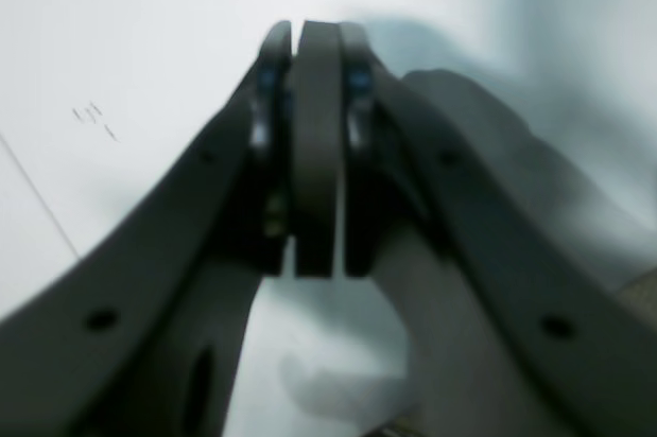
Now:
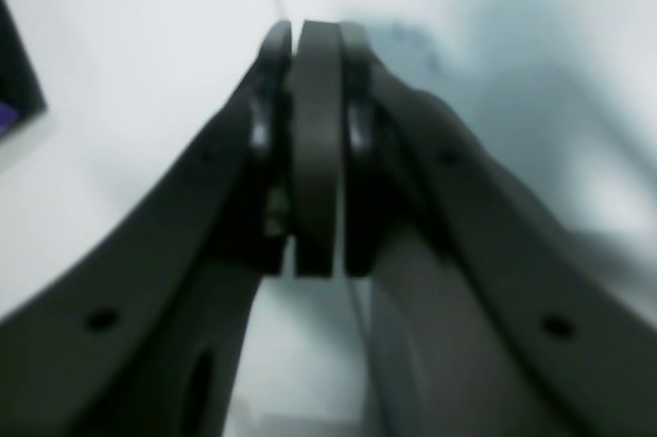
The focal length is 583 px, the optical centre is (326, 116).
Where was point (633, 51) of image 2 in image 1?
[235, 62]
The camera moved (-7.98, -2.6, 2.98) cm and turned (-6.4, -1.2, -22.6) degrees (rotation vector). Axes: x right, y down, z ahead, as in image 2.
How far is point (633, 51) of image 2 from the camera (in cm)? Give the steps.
Same point in image 1: (235, 62)
Lens distortion: small
Corrected for the turn = (235, 62) rotated by (6.4, 1.2, 22.6) degrees = (287, -32)
Disparity in x = 287 - 633 = -346 px
Pixels from centre = 287 - 326 = -39 px
Depth = (focal length × move right - pixels from centre × move ahead) / disparity = (583 × (-7.98) - (-39) × 2.98) / (-346) = (-4652.34 - (-116.22)) / (-346) = -4536.12 / (-346) = 13.1 cm
